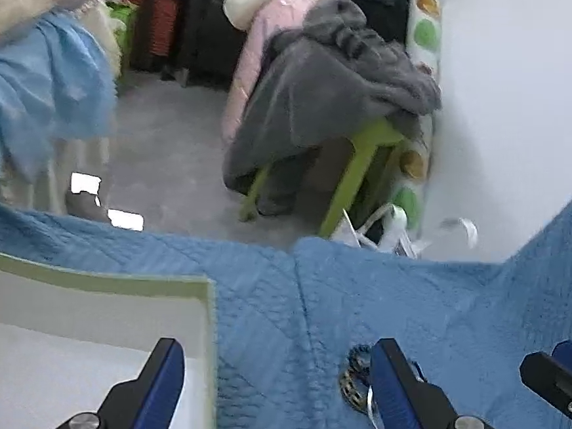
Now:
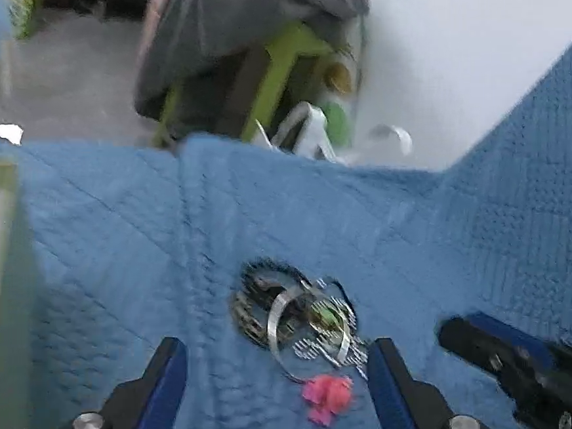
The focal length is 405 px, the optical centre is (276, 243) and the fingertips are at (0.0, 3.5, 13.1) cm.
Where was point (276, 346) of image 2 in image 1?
[371, 411]
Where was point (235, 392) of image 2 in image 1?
out of view
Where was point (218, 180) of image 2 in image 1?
[326, 277]
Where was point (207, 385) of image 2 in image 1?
out of view
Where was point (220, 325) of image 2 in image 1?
[331, 394]
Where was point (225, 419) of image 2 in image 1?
out of view
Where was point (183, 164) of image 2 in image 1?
[298, 263]
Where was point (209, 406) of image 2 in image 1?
out of view
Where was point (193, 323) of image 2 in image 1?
[314, 393]
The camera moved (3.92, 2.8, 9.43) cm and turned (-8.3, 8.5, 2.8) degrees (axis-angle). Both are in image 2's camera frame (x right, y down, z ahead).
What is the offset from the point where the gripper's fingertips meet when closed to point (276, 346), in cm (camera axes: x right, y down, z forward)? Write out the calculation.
In image 1: (371, 411)
Lens distortion: too large to triangulate
Depth ~ 26.3 cm
Right of the camera ~ 0.0 cm
Down from the camera ~ 6.9 cm
From the fingertips = (right, down, depth) - fingertips = (0.0, 6.9, 26.3) - (0.0, 3.5, 13.1) = (0.0, 3.4, 13.2) cm
Would the fingertips close on that exact spot? no
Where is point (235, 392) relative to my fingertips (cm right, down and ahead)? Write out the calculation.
In image 1: out of view, so can't triangulate
Depth ~ 23.4 cm
Right of the camera ~ -2.5 cm
Down from the camera ~ 9.1 cm
From the fingertips = (right, down, depth) - fingertips = (-2.5, 9.1, 23.4) - (0.0, 3.5, 13.1) = (-2.5, 5.6, 10.3) cm
Would the fingertips close on that exact spot? no
